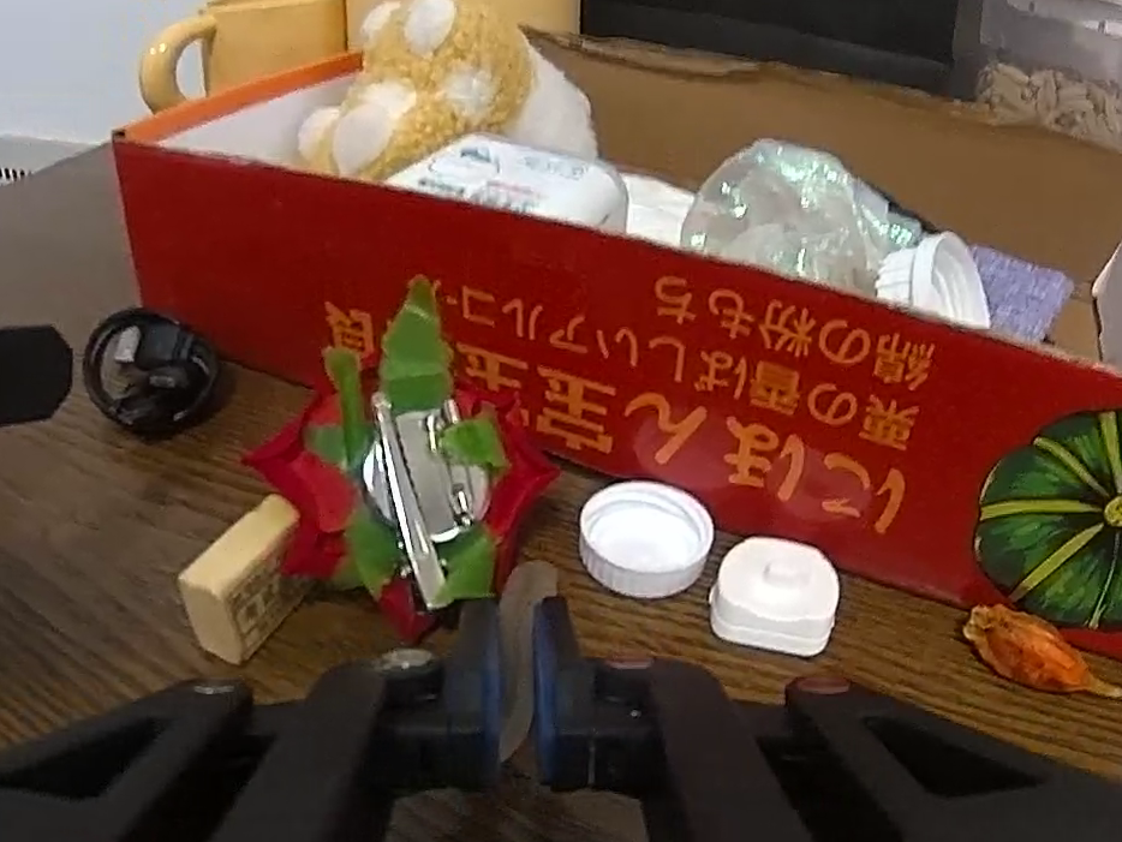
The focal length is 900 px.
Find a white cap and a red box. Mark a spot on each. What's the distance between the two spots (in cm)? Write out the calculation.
White cap: at (642, 536), depth ≈ 19.5 cm
Red box: at (1102, 476), depth ≈ 15.1 cm
Offset across the image ≈ 9.1 cm
Depth offset = 19.5 − 15.1 = 4.4 cm
Total distance = √(offset across the image² + depth offset²) = √(9.1² + 4.4²) = 10.1 cm
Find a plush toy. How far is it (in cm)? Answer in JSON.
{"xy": [448, 70], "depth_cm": 29.5}
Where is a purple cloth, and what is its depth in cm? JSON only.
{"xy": [1028, 297], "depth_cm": 24.0}
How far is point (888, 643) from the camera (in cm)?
17.9
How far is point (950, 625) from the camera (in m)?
0.183
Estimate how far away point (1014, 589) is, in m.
0.175
